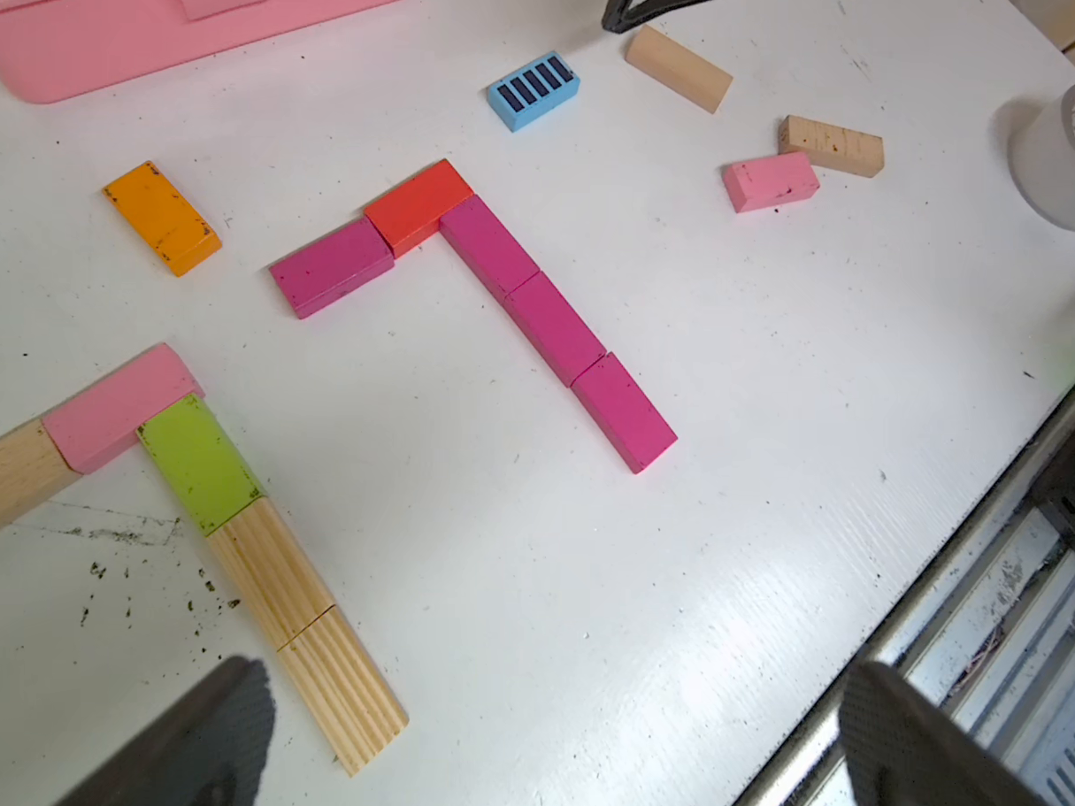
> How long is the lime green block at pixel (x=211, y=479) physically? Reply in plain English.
It's 0.059 m long.
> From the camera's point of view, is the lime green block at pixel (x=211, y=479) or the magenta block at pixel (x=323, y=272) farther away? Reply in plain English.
The magenta block lies farther out.
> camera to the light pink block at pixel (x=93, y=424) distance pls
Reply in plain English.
It's roughly 0.276 m from the lens.
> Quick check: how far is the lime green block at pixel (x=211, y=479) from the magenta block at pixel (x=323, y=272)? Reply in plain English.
I'd say 0.111 m.
